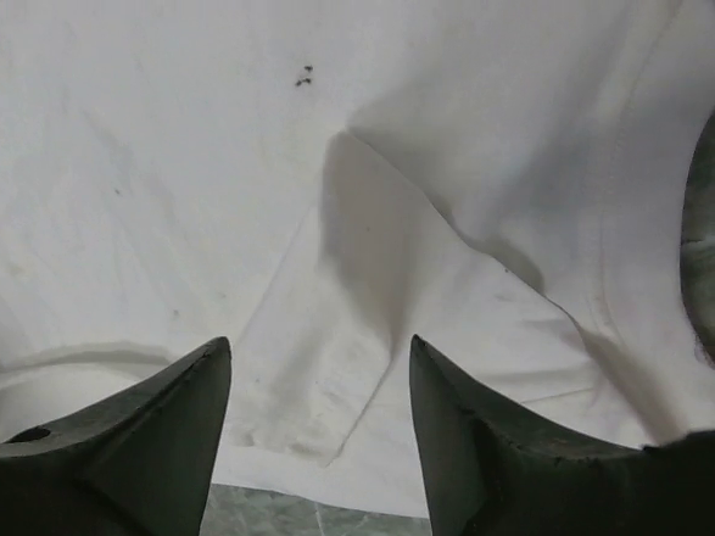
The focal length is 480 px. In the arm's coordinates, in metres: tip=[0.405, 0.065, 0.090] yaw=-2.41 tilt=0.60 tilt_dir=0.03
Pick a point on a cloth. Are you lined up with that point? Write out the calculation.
Cloth: at (152, 195)
Where the gripper would land if lowered vertically: (403, 259)
Gap right in the picture ≈ -0.141 m
Gap up in the picture ≈ 0.010 m
Picture right, in the arm's axes = (cos(yaw), sin(yaw)) = (cos(-2.41), sin(-2.41)) = (-0.744, -0.668)
Picture up, in the arm's axes = (-sin(yaw), cos(yaw)) = (0.668, -0.744)
Move = gap right * picture right + gap up * picture up = -0.141 * (-0.744, -0.668) + 0.010 * (0.668, -0.744) = (0.112, 0.087) m
Target = tip + move = (0.405, 0.065) + (0.112, 0.087) = (0.517, 0.152) m
Distance to move = sqrt(0.112^2 + 0.087^2) = 0.142 m
Lined up (within 0.02 m)? 0.142 >= 0.02, so no
